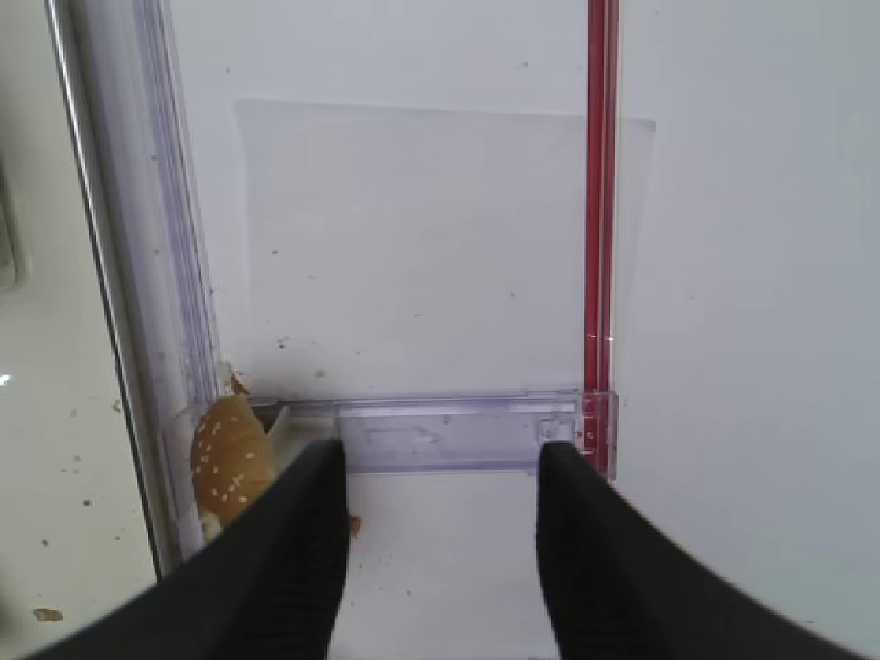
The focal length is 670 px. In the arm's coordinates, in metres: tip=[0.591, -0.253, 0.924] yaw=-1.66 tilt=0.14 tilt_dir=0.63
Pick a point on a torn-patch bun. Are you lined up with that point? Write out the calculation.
Torn-patch bun: pixel (230, 454)
Spot straight below the gripper: (476, 287)
Offset right in the picture: about -0.077 m
Offset up in the picture: about -0.040 m
Picture right, in the arm's axes = (cos(yaw), sin(yaw)) = (cos(-1.66), sin(-1.66)) = (-0.089, -0.996)
Picture up, in the arm's axes = (-sin(yaw), cos(yaw)) = (0.996, -0.089)
Move = offset right * picture right + offset up * picture up = -0.077 * (-0.089, -0.996) + (-0.040) * (0.996, -0.089) = (-0.033, 0.080) m
New position = tip + move = (0.591, -0.253) + (-0.033, 0.080) = (0.558, -0.173) m
Length of the move = sqrt((-0.033)^2 + 0.080^2) = 0.087 m
Lined up (within 0.02 m)? 0.087 >= 0.02, so no
